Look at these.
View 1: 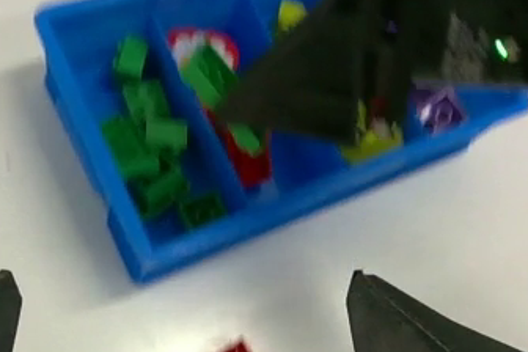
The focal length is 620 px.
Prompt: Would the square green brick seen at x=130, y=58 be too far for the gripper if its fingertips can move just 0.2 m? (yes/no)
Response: Yes.

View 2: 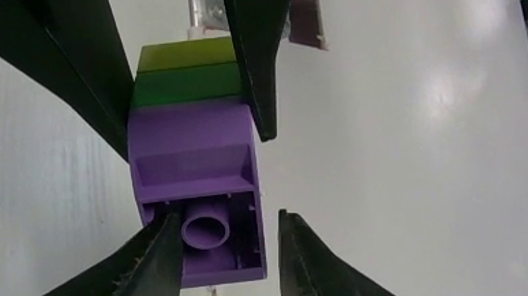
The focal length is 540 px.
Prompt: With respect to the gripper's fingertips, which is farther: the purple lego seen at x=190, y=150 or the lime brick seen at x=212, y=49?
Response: The lime brick.

